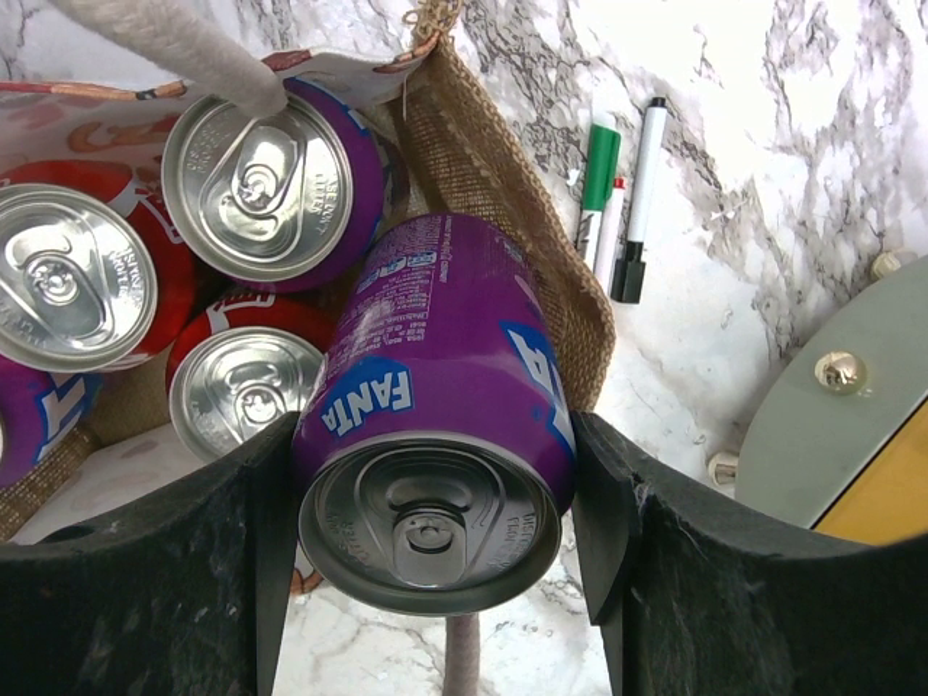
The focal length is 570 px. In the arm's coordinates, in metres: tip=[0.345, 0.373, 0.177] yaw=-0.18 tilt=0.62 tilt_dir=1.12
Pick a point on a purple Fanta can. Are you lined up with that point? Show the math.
Purple Fanta can: pixel (435, 377)
Going straight down, the gripper lands at: (440, 420)
Error right in the image: about -0.006 m
Error up in the image: about 0.023 m
Image right, in the arm's axes = (cos(yaw), sin(yaw)) = (cos(-0.18), sin(-0.18)) = (0.984, -0.179)
Image up, in the arm's axes = (-sin(yaw), cos(yaw)) = (0.179, 0.984)
Move = error right * image right + error up * image up = -0.006 * (0.984, -0.179) + 0.023 * (0.179, 0.984) = (-0.002, 0.024) m
Target = tip + move = (0.345, 0.373) + (-0.002, 0.024) = (0.343, 0.397) m
Distance to move = sqrt((-0.002)^2 + 0.024^2) = 0.024 m
Lined up (within 0.02 m)? 0.024 >= 0.02, so no
